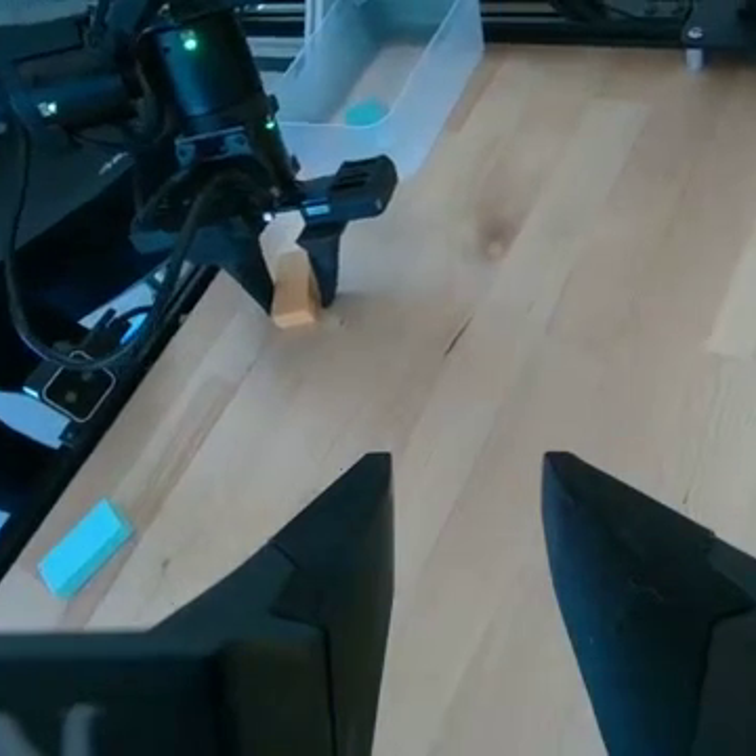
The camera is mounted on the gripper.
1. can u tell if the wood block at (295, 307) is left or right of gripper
Left
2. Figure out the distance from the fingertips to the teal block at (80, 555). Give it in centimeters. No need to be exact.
Roughly 42 centimeters
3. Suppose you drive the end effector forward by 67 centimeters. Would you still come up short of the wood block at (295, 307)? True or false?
False
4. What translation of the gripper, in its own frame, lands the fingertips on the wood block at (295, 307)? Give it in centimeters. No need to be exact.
Left: 9 centimeters, down: 7 centimeters and forward: 37 centimeters
